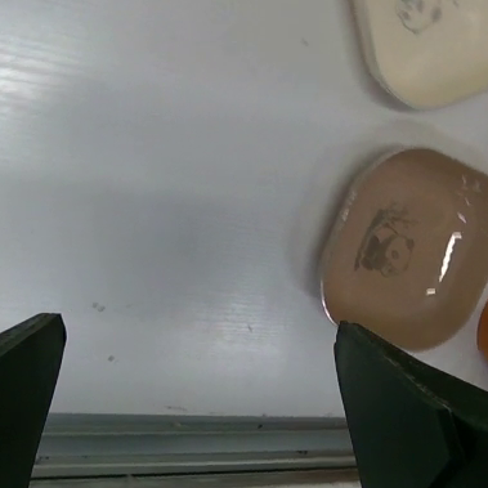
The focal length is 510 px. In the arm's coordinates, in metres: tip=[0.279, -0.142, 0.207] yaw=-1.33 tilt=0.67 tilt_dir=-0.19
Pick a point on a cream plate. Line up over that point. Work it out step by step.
Cream plate: pixel (452, 28)
Going straight down, the gripper lands at: (114, 216)
Gap right in the picture ~ 0.242 m
Gap up in the picture ~ 0.125 m
Picture right, in the arm's axes = (cos(yaw), sin(yaw)) = (cos(-1.33), sin(-1.33)) = (0.238, -0.971)
Picture up, in the arm's axes = (-sin(yaw), cos(yaw)) = (0.971, 0.238)
Move = gap right * picture right + gap up * picture up = 0.242 * (0.238, -0.971) + 0.125 * (0.971, 0.238) = (0.179, -0.205) m
Goal = tip + move = (0.279, -0.142) + (0.179, -0.205) = (0.458, -0.347) m
Distance to move = sqrt(0.179**2 + (-0.205)**2) = 0.272 m
Lined up already (within 0.02 m)? 0.272 >= 0.02, so no
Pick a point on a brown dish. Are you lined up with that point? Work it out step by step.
Brown dish: pixel (420, 229)
Going straight down, the gripper lands at: (114, 216)
Gap right in the picture ~ 0.238 m
Gap up in the picture ~ -0.020 m
Picture right, in the arm's axes = (cos(yaw), sin(yaw)) = (cos(-1.33), sin(-1.33)) = (0.238, -0.971)
Picture up, in the arm's axes = (-sin(yaw), cos(yaw)) = (0.971, 0.238)
Move = gap right * picture right + gap up * picture up = 0.238 * (0.238, -0.971) + (-0.020) * (0.971, 0.238) = (0.037, -0.236) m
Goal = tip + move = (0.279, -0.142) + (0.037, -0.236) = (0.316, -0.378) m
Distance to move = sqrt(0.037**2 + (-0.236)**2) = 0.239 m
Lined up (within 0.02 m)? 0.239 >= 0.02, so no
